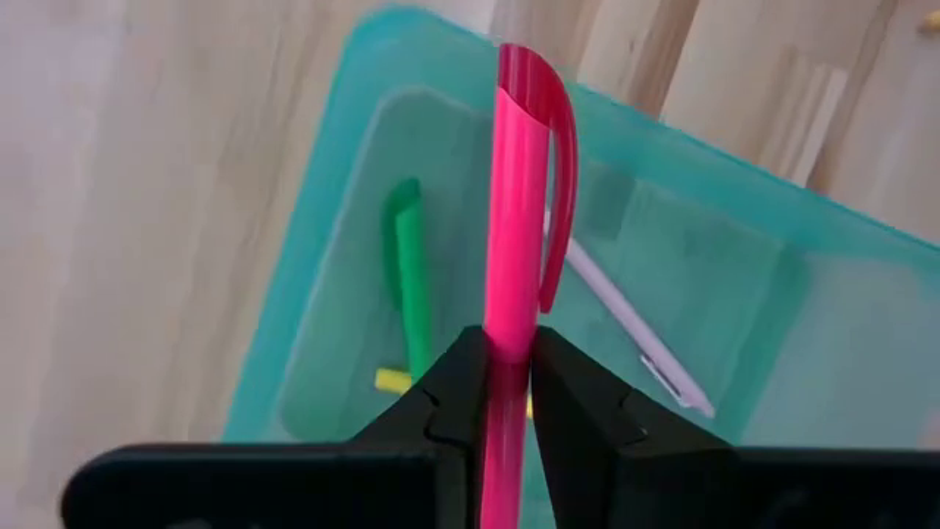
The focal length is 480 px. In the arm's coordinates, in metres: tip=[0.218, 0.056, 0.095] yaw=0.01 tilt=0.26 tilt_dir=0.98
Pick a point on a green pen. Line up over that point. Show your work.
Green pen: pixel (410, 279)
Going straight down, the gripper lands at: (461, 278)
Gap right in the image ≈ -0.023 m
Gap up in the image ≈ 0.001 m
Image right, in the arm's axes = (cos(yaw), sin(yaw)) = (cos(0.01), sin(0.01)) = (1.000, 0.010)
Image up, in the arm's axes = (-sin(yaw), cos(yaw)) = (-0.010, 1.000)
Move = gap right · image right + gap up · image up = -0.023 · (1.000, 0.010) + 0.001 · (-0.010, 1.000) = (-0.023, 0.001) m
New position = tip + move = (0.218, 0.056) + (-0.023, 0.001) = (0.195, 0.057) m
Length of the move = √((-0.023)² + 0.001²) = 0.023 m
Already lined up (within 0.02 m)? 0.023 ≥ 0.02, so no
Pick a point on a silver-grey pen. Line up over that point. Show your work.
Silver-grey pen: pixel (624, 322)
Going straight down, the gripper lands at: (461, 278)
Gap right in the image ≈ 0.079 m
Gap up in the image ≈ -0.024 m
Image right, in the arm's axes = (cos(yaw), sin(yaw)) = (cos(0.01), sin(0.01)) = (1.000, 0.010)
Image up, in the arm's axes = (-sin(yaw), cos(yaw)) = (-0.010, 1.000)
Move = gap right · image right + gap up · image up = 0.079 · (1.000, 0.010) + (-0.024) · (-0.010, 1.000) = (0.079, -0.023) m
New position = tip + move = (0.218, 0.056) + (0.079, -0.023) = (0.297, 0.033) m
Length of the move = √(0.079² + (-0.023)²) = 0.082 m
Already lined up (within 0.02 m)? 0.082 ≥ 0.02, so no
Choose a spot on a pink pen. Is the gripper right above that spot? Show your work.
Pink pen: pixel (514, 221)
Going straight down, the gripper lands at: (461, 278)
Gap right in the image ≈ -0.003 m
Gap up in the image ≈ 0.031 m
Image right, in the arm's axes = (cos(yaw), sin(yaw)) = (cos(0.01), sin(0.01)) = (1.000, 0.010)
Image up, in the arm's axes = (-sin(yaw), cos(yaw)) = (-0.010, 1.000)
Move = gap right · image right + gap up · image up = -0.003 · (1.000, 0.010) + 0.031 · (-0.010, 1.000) = (-0.003, 0.031) m
New position = tip + move = (0.218, 0.056) + (-0.003, 0.031) = (0.215, 0.087) m
Length of the move = √((-0.003)² + 0.031²) = 0.031 m
Lined up (within 0.02 m)? 0.031 ≥ 0.02, so no
